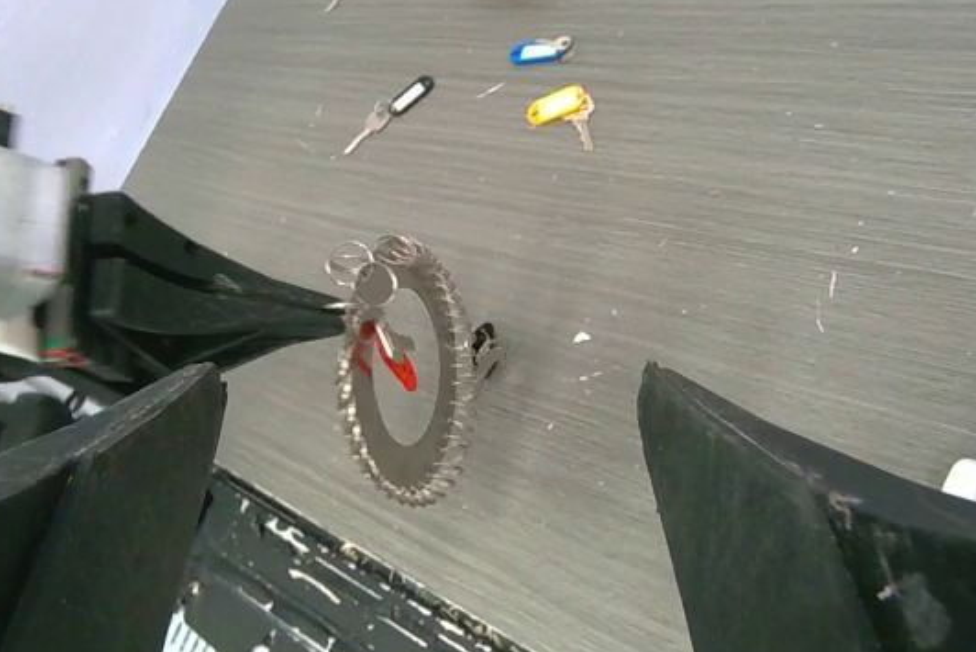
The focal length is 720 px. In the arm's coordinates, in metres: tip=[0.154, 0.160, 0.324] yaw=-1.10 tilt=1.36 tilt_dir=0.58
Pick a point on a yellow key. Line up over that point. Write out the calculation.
Yellow key: at (564, 103)
Where the gripper would land: (697, 553)
Gap right in the picture ≈ -0.045 m
Gap up in the picture ≈ 0.330 m
Picture right, in the arm's axes = (cos(yaw), sin(yaw)) = (cos(-1.10), sin(-1.10)) = (0.454, -0.891)
Picture up, in the arm's axes = (-sin(yaw), cos(yaw)) = (0.891, 0.454)
Move = gap right × picture right + gap up × picture up = -0.045 × (0.454, -0.891) + 0.330 × (0.891, 0.454) = (0.274, 0.190) m
Target = tip + move = (0.154, 0.160) + (0.274, 0.190) = (0.428, 0.350) m
Distance to move = √(0.274² + 0.190²) = 0.333 m
Lined up before the move (within 0.02 m)? 0.333 ≥ 0.02, so no
